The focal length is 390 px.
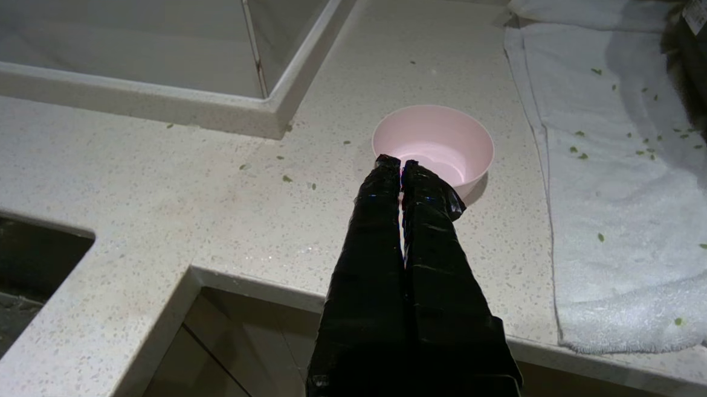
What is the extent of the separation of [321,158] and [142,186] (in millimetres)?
187

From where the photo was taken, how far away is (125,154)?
436 mm

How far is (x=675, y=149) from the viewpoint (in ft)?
1.342

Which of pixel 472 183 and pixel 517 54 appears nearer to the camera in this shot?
pixel 472 183

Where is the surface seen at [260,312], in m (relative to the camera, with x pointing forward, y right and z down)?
(0.409, -0.097, 0.119)

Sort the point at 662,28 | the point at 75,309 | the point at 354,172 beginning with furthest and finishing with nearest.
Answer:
the point at 662,28
the point at 354,172
the point at 75,309

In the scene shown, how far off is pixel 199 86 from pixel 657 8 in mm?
642

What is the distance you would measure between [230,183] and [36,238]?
8.24 inches

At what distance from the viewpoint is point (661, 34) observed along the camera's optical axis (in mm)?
533

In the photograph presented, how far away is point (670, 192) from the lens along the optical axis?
37.4 centimetres

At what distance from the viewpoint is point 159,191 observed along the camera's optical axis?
1.326 feet

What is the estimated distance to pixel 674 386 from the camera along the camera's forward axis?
289 millimetres

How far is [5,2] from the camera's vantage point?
1.317 ft

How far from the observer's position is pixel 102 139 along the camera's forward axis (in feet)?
1.474

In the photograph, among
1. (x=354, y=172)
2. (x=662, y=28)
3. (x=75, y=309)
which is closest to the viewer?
(x=75, y=309)

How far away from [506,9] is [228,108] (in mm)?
466

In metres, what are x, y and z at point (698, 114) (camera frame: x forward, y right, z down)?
(0.436, 0.390, -0.095)

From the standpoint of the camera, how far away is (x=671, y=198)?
0.370 meters

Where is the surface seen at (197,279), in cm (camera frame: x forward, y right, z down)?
(36.4, -14.4, 7.5)

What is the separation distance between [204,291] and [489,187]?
29.8 centimetres

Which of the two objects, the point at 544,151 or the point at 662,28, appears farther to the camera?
the point at 662,28

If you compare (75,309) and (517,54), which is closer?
(75,309)

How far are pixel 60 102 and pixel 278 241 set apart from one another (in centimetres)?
34.3
